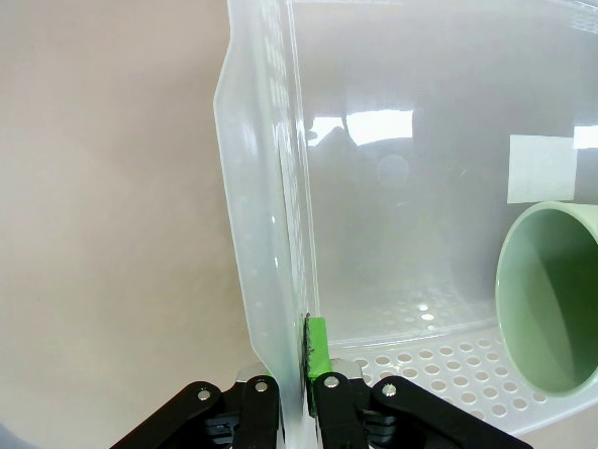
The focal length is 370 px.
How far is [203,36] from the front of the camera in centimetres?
16.2

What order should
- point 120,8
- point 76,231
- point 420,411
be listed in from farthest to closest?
point 76,231 → point 120,8 → point 420,411

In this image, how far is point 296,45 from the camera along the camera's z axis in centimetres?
16.5

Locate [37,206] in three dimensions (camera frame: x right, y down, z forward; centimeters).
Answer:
(-17.2, -1.2, 19.8)

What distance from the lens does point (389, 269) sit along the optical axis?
0.20m

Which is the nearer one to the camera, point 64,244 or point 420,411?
point 420,411

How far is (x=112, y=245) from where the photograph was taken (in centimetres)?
20.2

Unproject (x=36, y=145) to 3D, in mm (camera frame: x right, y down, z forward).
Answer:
(-164, -51, 185)

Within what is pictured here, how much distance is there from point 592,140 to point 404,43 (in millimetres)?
136

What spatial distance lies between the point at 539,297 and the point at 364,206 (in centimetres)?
12.2

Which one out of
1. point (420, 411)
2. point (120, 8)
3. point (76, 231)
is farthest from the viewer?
point (76, 231)

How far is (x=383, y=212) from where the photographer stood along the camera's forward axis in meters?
0.19

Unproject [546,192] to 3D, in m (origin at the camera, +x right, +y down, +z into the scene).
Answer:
(0.150, -0.020, 0.186)

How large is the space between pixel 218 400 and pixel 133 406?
212mm

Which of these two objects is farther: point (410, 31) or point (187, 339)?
point (187, 339)

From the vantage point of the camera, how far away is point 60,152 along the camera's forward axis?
0.609 feet

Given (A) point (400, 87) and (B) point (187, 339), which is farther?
(B) point (187, 339)

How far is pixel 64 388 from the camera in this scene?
251mm

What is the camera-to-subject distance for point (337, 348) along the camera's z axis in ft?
0.71

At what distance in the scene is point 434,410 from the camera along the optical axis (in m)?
0.08

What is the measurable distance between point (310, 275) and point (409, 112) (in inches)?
4.05

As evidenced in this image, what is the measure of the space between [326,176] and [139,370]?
0.615 ft

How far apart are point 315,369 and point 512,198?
155mm
